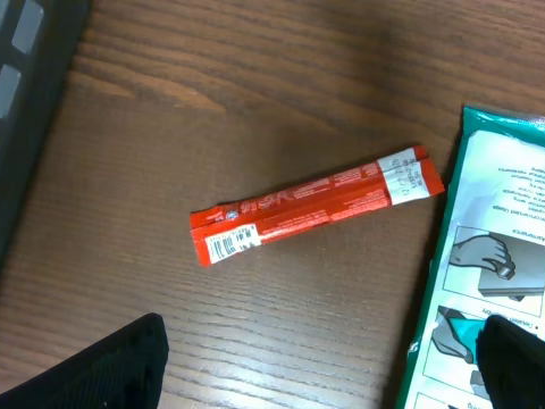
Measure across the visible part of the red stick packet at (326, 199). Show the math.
True size: about 15.7 cm
Endpoints: (193, 241), (433, 166)
Size in pixels = sqrt((433 - 193)^2 + (241 - 166)^2) = 251 px
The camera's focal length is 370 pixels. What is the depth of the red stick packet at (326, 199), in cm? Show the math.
Depth = focal length * true size / size in pixels = 370 * 15.7 / 251 = 23.1 cm
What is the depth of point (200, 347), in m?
0.226
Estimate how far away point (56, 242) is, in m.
0.230
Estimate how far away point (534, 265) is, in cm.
20.0
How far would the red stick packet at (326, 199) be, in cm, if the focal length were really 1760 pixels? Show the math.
Depth = focal length * true size / size in pixels = 1760 * 15.7 / 251 = 110.1 cm
